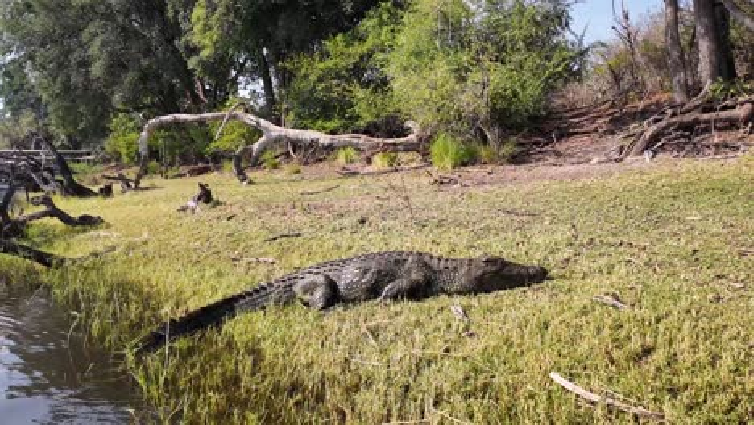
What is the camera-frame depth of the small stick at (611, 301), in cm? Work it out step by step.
Edge pixels: (594, 296), (629, 306)
True size parallel to the image plane ≈ 24.1 cm
Apparent size = sqrt((629 - 594)^2 + (306 - 296)^2) = 36 px
Focal length ≈ 620 px
Depth = focal length * true size / apparent size = 620 * 24.1 / 36 = 415.1 cm
